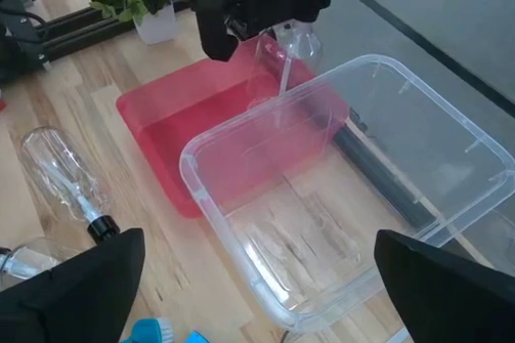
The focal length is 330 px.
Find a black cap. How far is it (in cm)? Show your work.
Location: (102, 228)
Endpoints: (90, 234), (114, 222)
Size in pixels = sqrt((114 - 90)**2 + (234 - 222)**2) = 27 px
Physical size ~ 2.9 cm
Distance from the camera = focal length * physical size / size in pixels = 330 * 2.9 / 27 = 35.4 cm
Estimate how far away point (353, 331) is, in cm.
36.8
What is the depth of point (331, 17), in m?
2.027
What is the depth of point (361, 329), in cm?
36.9
